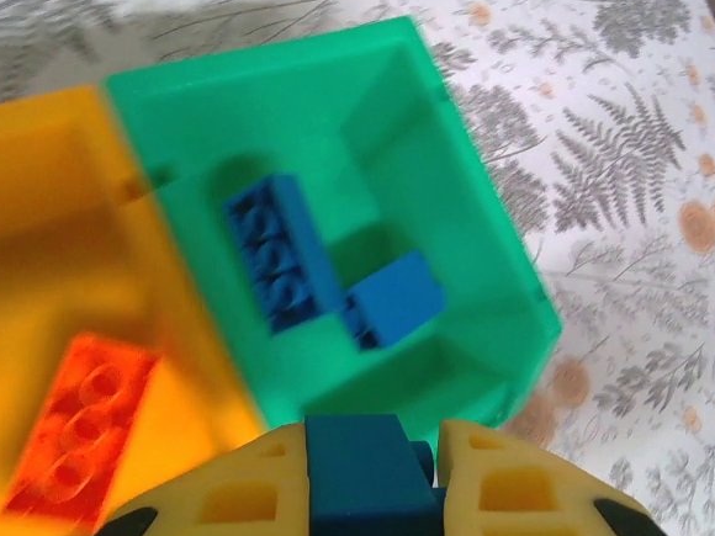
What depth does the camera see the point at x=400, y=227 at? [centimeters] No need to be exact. About 24 cm
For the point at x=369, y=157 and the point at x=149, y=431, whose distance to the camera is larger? The point at x=369, y=157
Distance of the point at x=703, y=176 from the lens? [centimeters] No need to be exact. About 37 cm
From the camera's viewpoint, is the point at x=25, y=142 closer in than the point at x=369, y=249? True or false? True
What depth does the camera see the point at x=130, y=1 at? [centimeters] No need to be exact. About 23 cm
